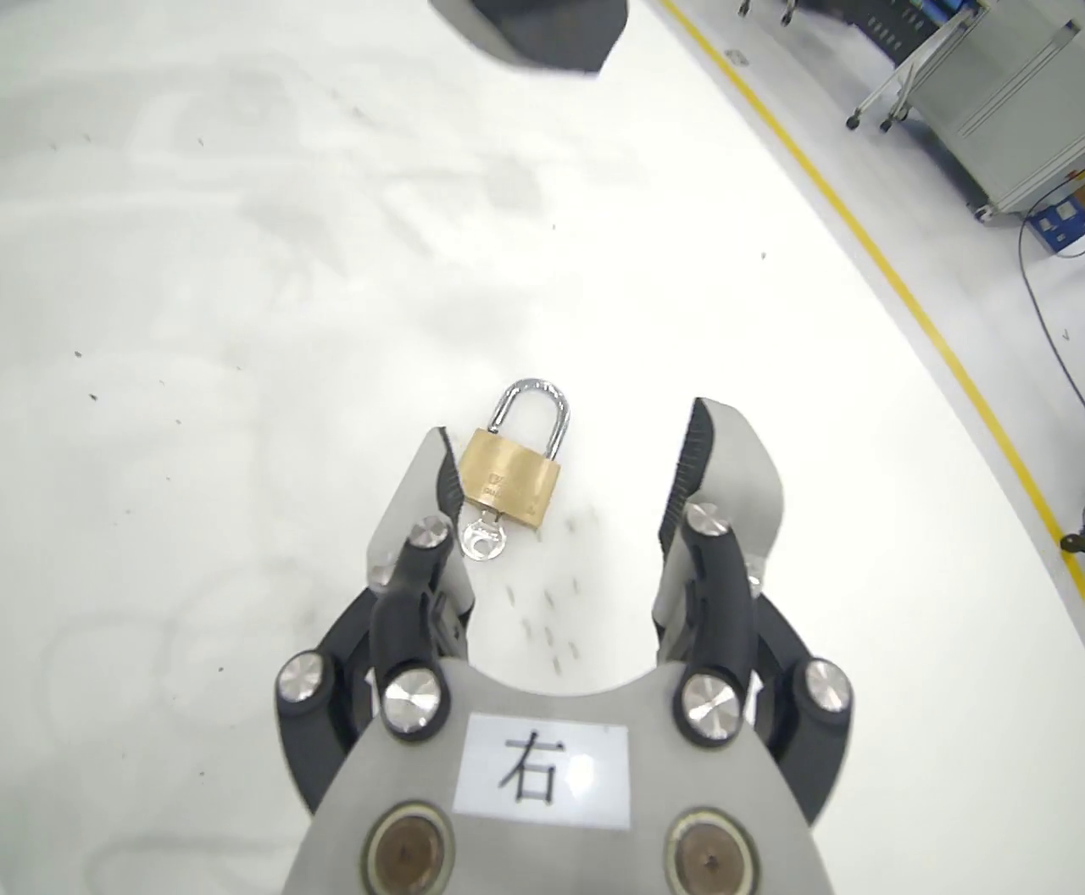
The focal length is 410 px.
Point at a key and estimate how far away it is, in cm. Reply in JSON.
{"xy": [483, 537], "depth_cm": 19.1}
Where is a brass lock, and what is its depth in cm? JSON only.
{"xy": [510, 475], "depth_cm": 19.1}
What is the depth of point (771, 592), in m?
0.212
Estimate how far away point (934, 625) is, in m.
0.225
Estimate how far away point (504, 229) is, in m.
0.263
